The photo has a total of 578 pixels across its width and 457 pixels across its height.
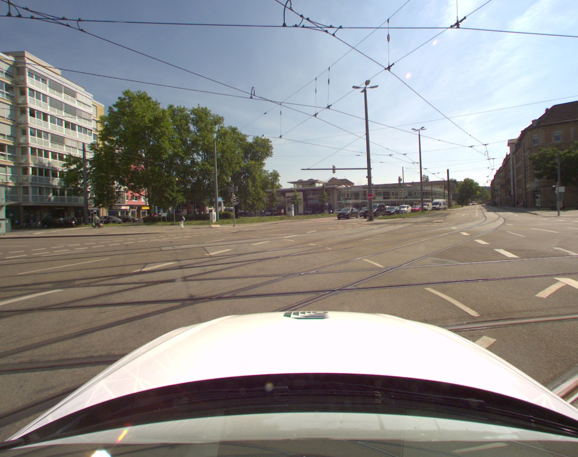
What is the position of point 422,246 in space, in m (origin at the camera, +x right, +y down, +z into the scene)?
(4.89, 0.66, 9.76)

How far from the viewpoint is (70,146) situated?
44.9 metres

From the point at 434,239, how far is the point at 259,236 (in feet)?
30.7

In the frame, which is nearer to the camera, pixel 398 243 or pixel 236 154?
pixel 398 243

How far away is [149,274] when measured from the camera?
24.2 feet

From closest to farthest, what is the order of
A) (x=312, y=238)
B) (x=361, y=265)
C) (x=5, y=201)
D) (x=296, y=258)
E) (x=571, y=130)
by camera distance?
(x=361, y=265) < (x=296, y=258) < (x=312, y=238) < (x=5, y=201) < (x=571, y=130)

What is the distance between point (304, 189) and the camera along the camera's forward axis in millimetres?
76960

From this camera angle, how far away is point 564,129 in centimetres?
4538

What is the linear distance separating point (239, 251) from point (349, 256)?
4522 mm

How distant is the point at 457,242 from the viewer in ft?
35.2

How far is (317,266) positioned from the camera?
7.27 meters

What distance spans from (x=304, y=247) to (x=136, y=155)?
3723cm

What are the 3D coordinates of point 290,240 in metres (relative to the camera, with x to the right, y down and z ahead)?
(0.13, 0.57, 13.61)

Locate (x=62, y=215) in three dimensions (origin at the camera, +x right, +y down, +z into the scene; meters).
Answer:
(-37.71, -2.31, 47.51)

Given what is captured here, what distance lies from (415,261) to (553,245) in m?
5.57

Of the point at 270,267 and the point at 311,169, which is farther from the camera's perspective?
the point at 311,169

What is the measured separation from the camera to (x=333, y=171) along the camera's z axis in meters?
29.6

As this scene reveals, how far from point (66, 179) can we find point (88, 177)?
8.56 ft

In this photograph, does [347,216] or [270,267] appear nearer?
[270,267]

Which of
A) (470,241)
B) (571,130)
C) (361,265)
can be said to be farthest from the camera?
(571,130)

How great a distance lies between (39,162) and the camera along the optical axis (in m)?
40.1

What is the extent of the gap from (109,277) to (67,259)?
4.94 m

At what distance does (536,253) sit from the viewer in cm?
761
